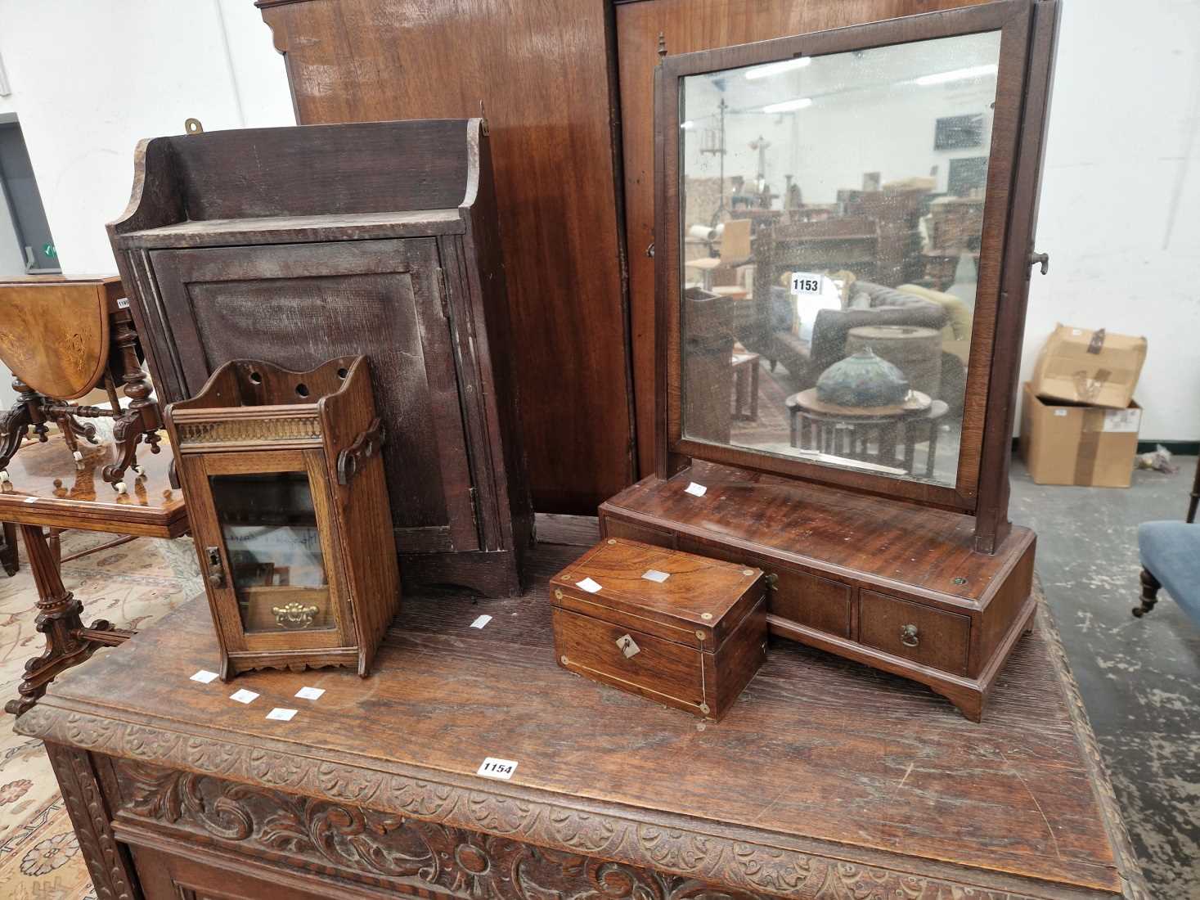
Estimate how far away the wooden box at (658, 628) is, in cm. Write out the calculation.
Edges: (552, 628), (767, 628)
Actual size ≈ 26.9 cm
Size in pixels = 767 − 552 = 215 px
Focal length ≈ 780 px
Distance from the camera = focal length × actual size ÷ size in pixels = 780 × 26.9 ÷ 215 = 97.6 cm
